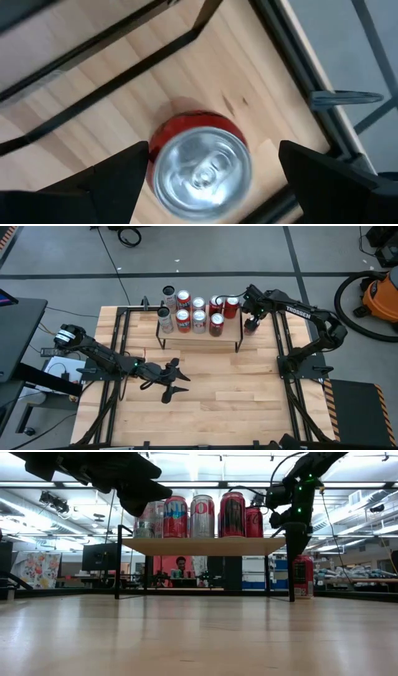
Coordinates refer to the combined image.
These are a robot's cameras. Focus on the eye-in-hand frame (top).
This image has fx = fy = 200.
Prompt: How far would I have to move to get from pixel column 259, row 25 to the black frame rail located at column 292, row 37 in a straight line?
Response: Close to 0.039 m.

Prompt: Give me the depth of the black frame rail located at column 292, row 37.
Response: I'd say 0.218 m.

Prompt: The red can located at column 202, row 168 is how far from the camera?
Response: Roughly 0.111 m.

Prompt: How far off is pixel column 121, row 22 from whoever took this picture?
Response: It's about 0.202 m away.

